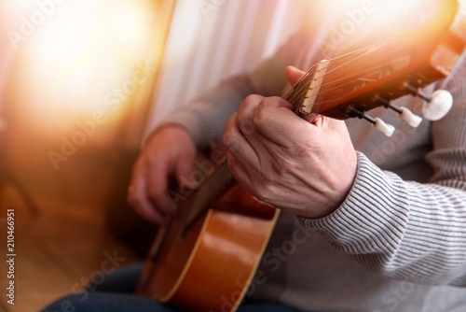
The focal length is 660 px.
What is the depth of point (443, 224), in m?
0.693
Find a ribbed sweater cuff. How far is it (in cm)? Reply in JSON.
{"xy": [367, 213], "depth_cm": 64.9}
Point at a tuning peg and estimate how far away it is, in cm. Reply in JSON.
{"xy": [433, 103], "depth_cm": 51.7}
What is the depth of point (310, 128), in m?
0.590
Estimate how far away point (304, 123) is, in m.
0.590
